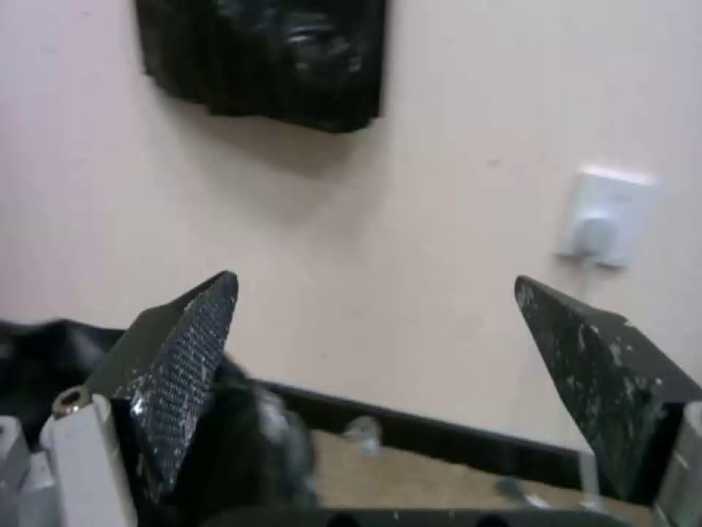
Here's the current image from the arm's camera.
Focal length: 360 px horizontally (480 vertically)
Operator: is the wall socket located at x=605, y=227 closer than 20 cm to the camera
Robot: no
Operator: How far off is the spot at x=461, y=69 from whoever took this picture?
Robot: 41.8 cm
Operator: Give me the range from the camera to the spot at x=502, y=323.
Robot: 51.6 cm
